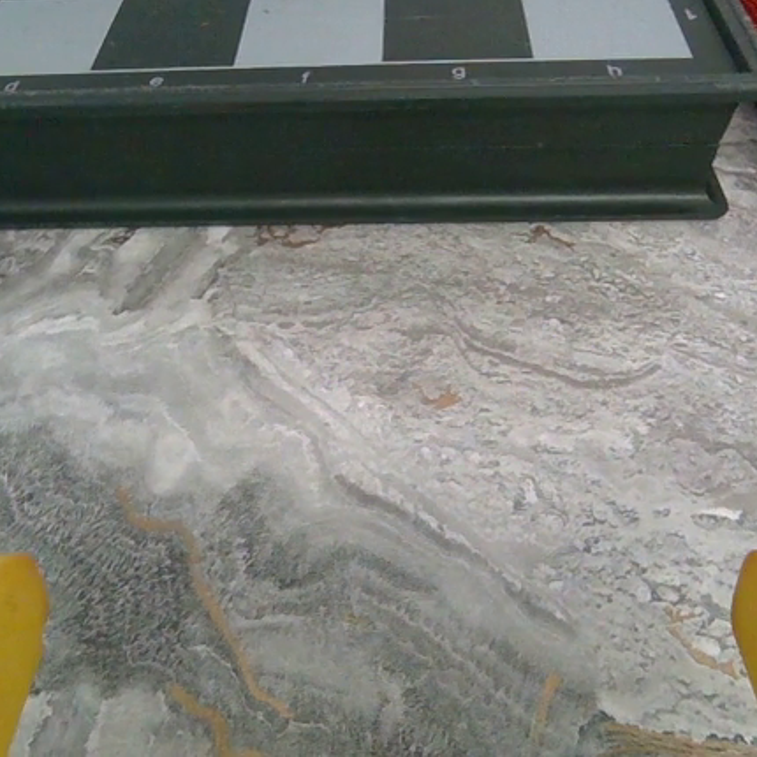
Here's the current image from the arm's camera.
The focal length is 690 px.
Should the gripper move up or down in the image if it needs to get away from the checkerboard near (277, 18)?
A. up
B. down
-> B
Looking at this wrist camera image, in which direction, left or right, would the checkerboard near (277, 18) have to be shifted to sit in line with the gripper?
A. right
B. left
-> A
